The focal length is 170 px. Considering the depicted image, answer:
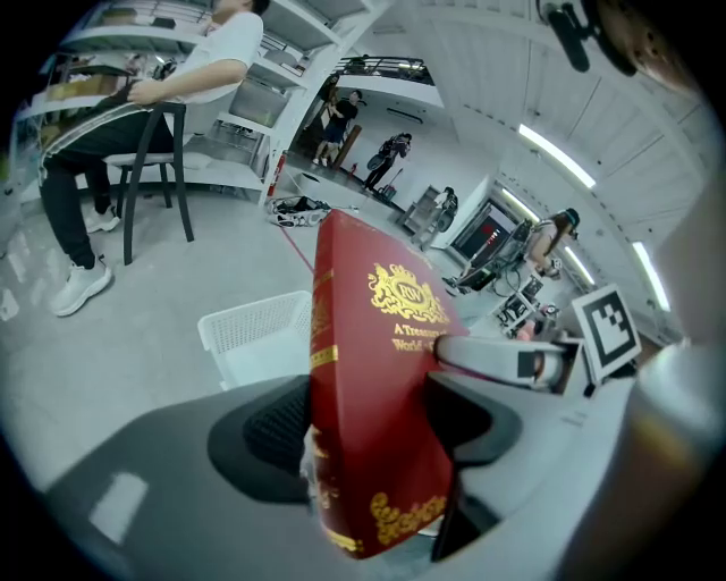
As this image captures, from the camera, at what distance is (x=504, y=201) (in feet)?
13.677

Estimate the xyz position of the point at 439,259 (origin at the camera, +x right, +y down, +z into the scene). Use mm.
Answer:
(1683, -688, 3879)

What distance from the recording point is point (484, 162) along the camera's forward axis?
2.969m

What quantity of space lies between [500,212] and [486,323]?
4993 millimetres

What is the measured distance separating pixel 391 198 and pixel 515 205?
369.0 cm

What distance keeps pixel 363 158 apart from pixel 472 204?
3.414m

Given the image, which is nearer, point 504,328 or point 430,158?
point 504,328

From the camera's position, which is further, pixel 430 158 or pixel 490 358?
pixel 430 158

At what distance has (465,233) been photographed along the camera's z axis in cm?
586.2

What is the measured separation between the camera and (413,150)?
11.983 feet

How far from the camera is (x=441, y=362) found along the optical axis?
4.80 inches

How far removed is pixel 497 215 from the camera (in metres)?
5.047

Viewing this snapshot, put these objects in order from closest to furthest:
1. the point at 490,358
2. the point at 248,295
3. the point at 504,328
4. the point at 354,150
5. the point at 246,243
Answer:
the point at 490,358 < the point at 248,295 < the point at 246,243 < the point at 504,328 < the point at 354,150

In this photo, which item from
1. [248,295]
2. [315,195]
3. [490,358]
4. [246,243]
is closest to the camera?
[490,358]

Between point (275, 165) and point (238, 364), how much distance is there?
137.0cm

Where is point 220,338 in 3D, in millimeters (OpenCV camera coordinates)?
(-419, 144, 385)

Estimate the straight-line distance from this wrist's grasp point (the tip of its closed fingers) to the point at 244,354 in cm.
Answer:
58.2

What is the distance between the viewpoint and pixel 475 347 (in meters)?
0.110

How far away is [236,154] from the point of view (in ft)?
3.744

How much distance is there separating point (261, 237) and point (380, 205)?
284.4cm

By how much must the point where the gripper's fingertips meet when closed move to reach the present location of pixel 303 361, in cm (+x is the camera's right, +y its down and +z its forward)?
(-25.0, 21.8, 47.1)

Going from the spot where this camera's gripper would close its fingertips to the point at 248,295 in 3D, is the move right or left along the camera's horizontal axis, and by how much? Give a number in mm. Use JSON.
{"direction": "left", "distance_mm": 524}

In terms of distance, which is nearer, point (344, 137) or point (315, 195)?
point (315, 195)

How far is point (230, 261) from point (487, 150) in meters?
5.070

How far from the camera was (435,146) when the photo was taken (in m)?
3.376

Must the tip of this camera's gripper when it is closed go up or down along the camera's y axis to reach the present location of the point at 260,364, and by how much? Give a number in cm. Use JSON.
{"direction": "down", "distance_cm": 20.2}

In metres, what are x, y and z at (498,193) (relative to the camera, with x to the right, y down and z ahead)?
(3.961, -2.899, 4.092)
